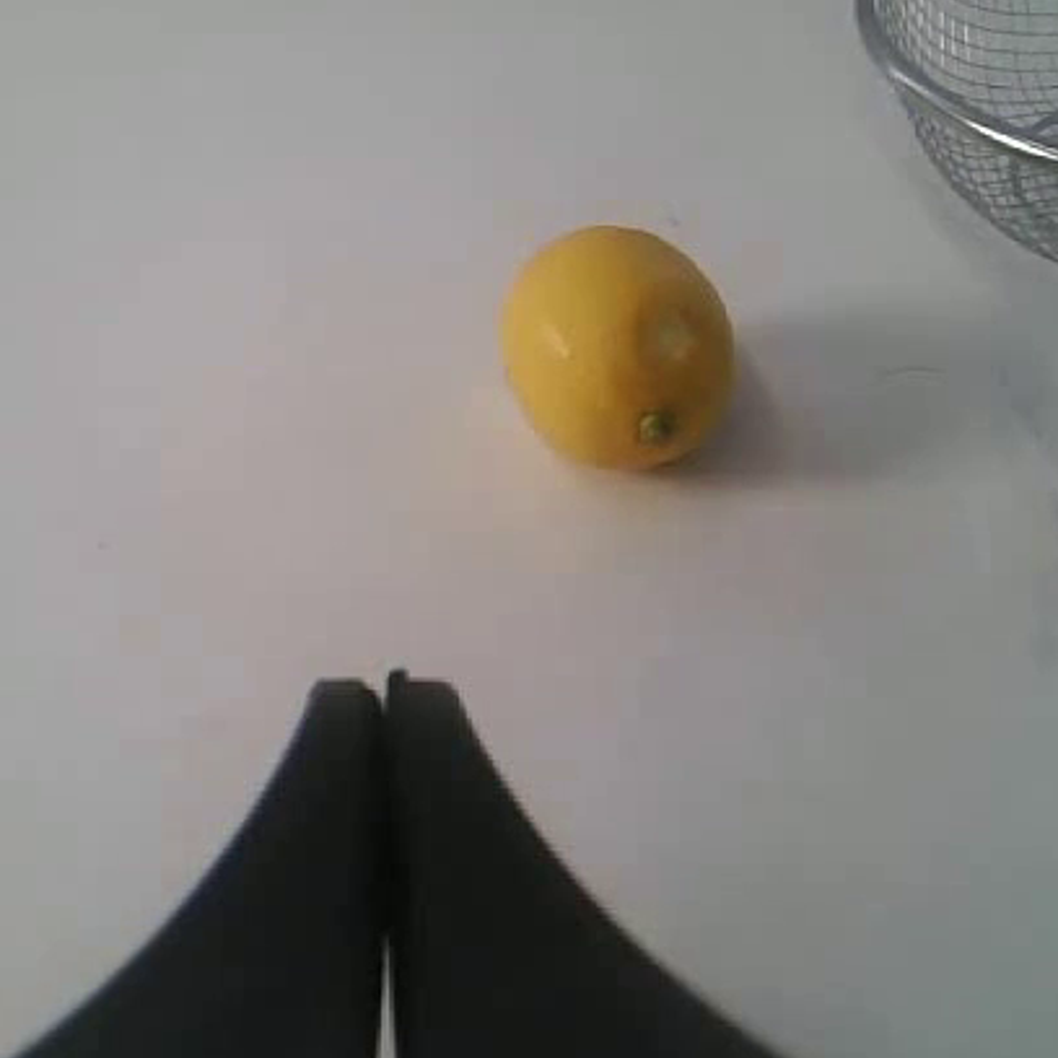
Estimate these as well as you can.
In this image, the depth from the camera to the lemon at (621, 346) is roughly 28 cm.
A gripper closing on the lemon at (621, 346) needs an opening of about 5 cm.
